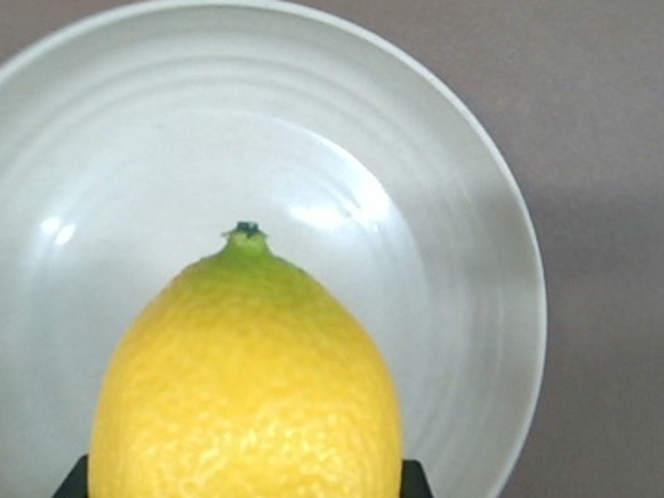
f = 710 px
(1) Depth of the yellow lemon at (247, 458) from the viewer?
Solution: 11.9 centimeters
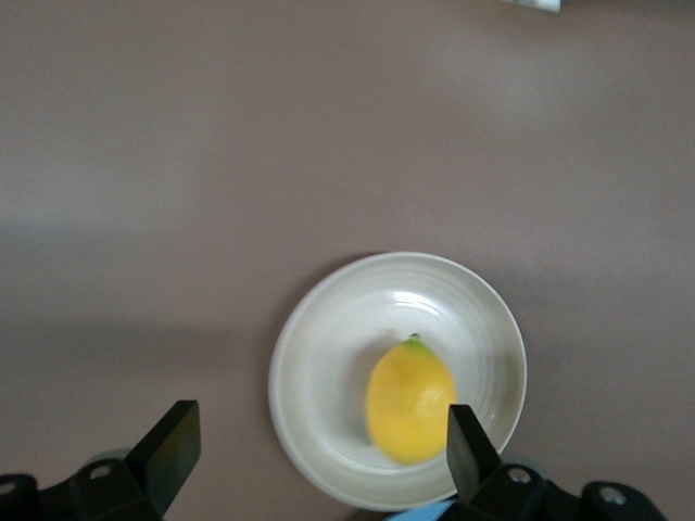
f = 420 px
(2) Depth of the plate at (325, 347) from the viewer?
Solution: 32.0 centimeters
